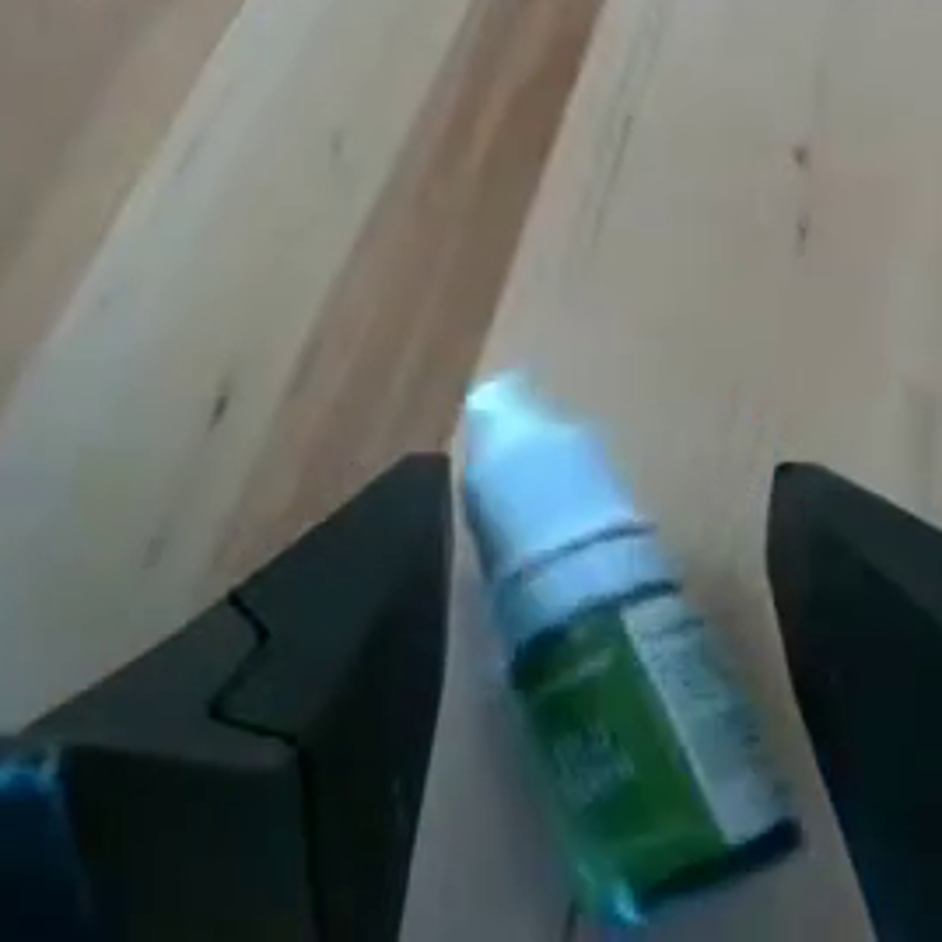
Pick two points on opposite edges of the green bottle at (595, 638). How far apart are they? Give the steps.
Actual size: about 1.8 cm
Edge pixels: (505, 675), (687, 602)
Size in the image = sqrt((687 - 505)^2 + (675 - 602)^2) = 196 px
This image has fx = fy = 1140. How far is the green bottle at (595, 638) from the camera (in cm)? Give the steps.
Depth = focal length * actual size / size in the image = 1140 * 1.8 / 196 = 10.5 cm
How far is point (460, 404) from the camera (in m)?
0.125
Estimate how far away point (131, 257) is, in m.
0.129
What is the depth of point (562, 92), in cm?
15.1
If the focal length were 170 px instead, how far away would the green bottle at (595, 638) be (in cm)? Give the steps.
Depth = focal length * actual size / size in the image = 170 * 1.8 / 196 = 1.6 cm
